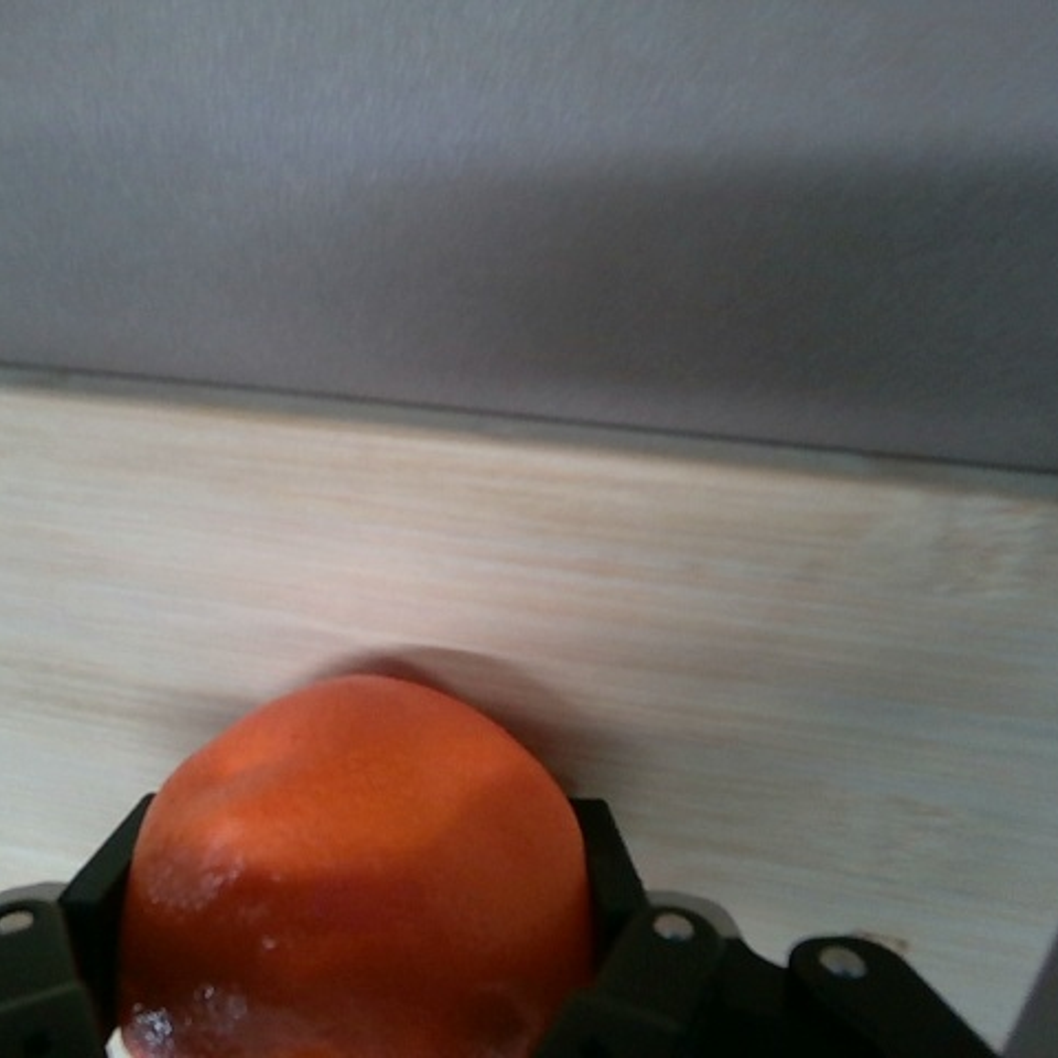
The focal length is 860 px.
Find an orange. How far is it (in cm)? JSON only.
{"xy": [360, 876], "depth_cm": 11.4}
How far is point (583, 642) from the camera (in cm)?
14.4
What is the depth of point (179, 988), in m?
0.12
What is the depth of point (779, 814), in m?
0.15
